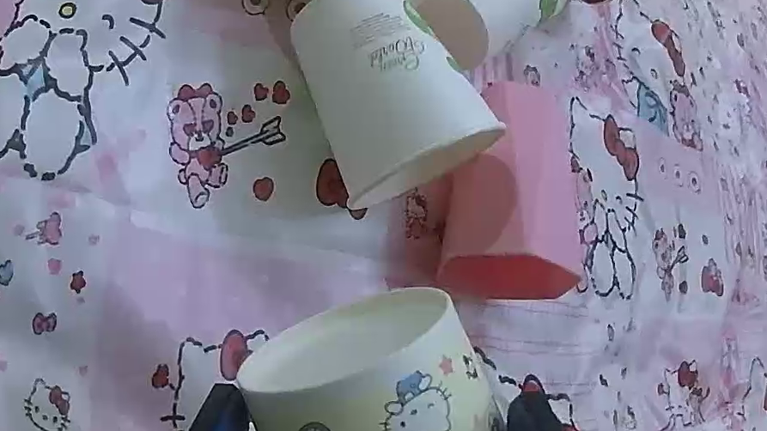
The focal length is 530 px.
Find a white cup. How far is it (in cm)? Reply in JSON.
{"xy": [398, 110], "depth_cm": 18.1}
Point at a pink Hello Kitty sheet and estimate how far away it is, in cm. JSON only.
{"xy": [40, 179], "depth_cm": 15.7}
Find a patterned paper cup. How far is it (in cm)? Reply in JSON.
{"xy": [380, 424], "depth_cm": 9.8}
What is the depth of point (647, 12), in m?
0.405
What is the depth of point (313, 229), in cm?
22.3
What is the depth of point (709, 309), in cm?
37.2
